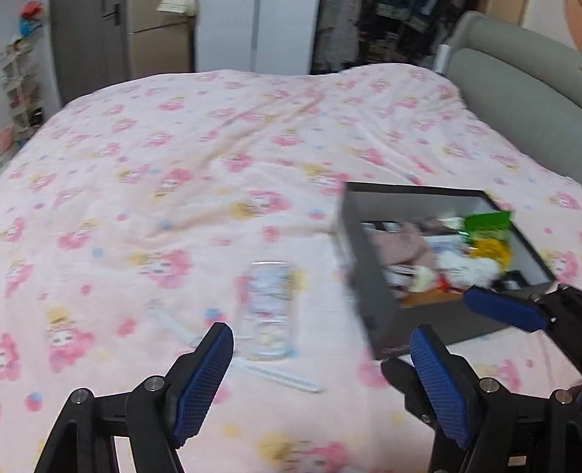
<question>In the actual world, the box at (417, 270) is how far from the point at (494, 139)?</question>
<answer>approximately 0.682 m</answer>
<question>In the actual world, the point at (476, 60) is how far from the quilt at (135, 191)?</question>
<answer>approximately 1.402 m</answer>
<question>In the actual world, the point at (94, 190) is how far from the point at (171, 123)?</question>
<answer>approximately 0.323 m</answer>
<question>In the actual world, the point at (403, 55) is how far from the point at (147, 421)?</question>
<answer>approximately 2.270 m</answer>
<question>What's the z-distance of the quilt at (135, 191) from the camera?</question>
<answer>approximately 0.513 m</answer>
<question>Looking at this photo, what's the depth of the box at (417, 270)?</question>
<answer>approximately 0.352 m</answer>
